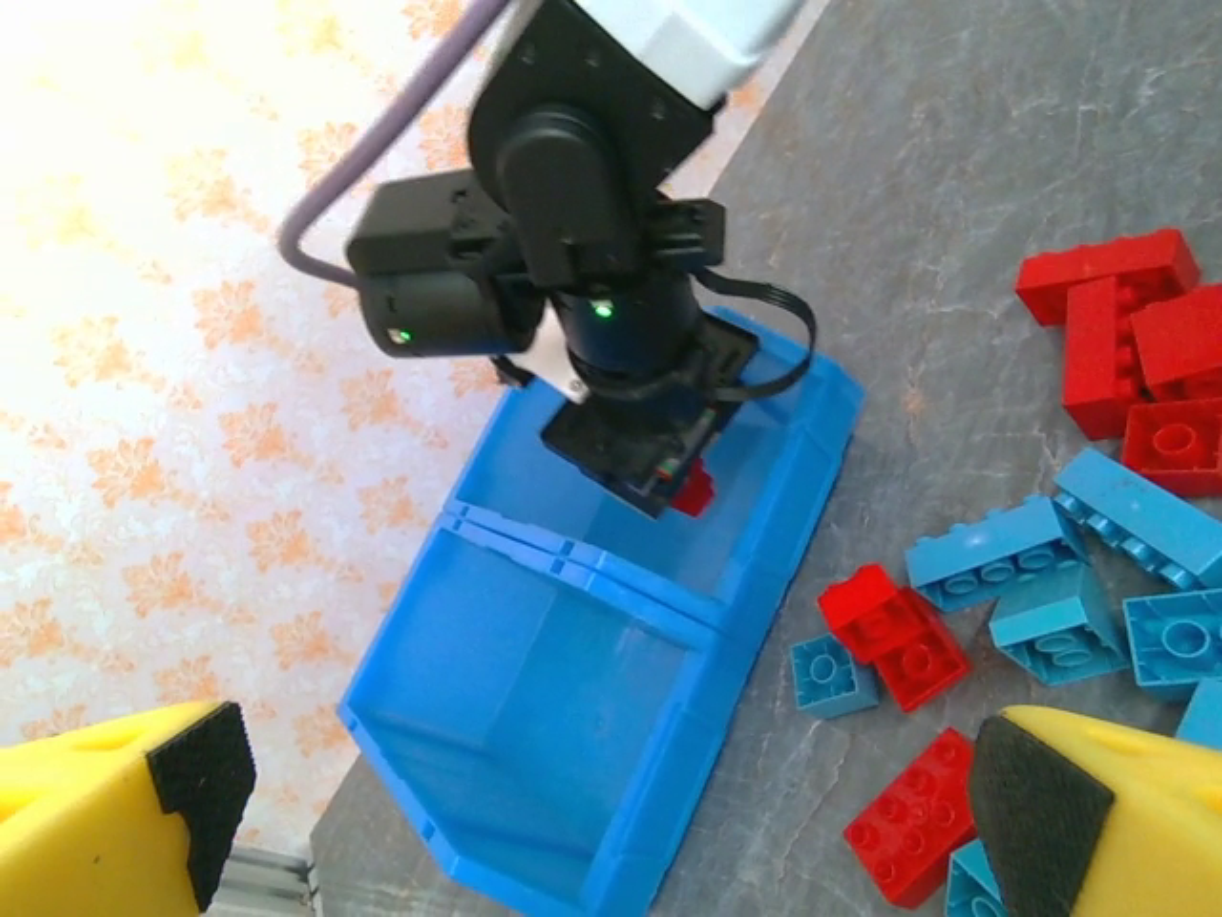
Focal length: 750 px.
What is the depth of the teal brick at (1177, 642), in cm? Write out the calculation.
Actual size ≈ 3.0 cm
Opposite edges: (1172, 595), (1182, 684)
Size in the image = sqrt((1182 - 1172)^2 + (684 - 595)^2) = 90 px
Distance from the camera = focal length * actual size / size in the image = 750 * 3.0 / 90 = 25.0 cm
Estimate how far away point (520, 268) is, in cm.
27.5
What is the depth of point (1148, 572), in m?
0.287
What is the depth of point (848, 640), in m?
0.320
